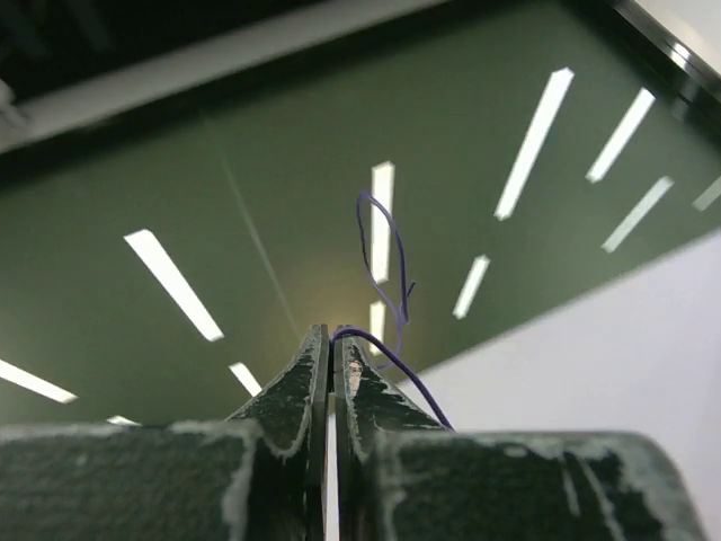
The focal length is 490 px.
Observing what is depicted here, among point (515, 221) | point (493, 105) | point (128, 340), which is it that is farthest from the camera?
point (493, 105)

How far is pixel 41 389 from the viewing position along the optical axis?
1001 millimetres

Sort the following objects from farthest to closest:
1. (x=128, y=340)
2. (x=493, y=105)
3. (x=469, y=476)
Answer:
(x=493, y=105) → (x=128, y=340) → (x=469, y=476)

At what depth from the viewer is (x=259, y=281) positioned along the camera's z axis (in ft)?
3.590

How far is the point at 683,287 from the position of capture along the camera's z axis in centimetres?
85.8

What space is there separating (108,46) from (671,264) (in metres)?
1.305

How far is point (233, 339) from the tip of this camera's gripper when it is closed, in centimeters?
95.3

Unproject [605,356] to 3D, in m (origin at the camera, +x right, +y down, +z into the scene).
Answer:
(0.400, 0.141, 0.810)

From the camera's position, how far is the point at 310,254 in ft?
3.662

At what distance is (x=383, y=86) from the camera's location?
127.1 centimetres

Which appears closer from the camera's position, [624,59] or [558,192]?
[558,192]

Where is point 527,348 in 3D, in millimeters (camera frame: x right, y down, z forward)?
(277, 130, 819)

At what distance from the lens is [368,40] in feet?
4.349

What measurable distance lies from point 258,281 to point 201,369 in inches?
8.96

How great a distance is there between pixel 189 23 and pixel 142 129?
288 mm

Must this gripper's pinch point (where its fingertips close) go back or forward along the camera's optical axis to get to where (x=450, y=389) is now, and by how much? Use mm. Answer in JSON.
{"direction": "forward", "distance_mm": 644}

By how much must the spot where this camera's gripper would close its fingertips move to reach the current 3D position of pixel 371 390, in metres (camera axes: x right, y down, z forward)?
(0.010, 0.004, -0.056)

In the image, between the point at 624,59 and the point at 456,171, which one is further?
the point at 624,59

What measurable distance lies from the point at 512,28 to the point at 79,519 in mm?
1538

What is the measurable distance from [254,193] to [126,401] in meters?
0.546

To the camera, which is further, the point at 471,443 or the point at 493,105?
the point at 493,105

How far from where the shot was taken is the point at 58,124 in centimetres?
112.2

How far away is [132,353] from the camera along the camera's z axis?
3.412 ft

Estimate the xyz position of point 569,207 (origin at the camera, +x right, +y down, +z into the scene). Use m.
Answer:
(0.487, -0.146, 1.155)

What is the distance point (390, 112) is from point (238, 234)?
49.6cm

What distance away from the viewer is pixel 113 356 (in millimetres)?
1036

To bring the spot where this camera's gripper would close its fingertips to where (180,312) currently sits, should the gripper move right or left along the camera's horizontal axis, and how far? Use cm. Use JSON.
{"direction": "left", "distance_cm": 39.3}
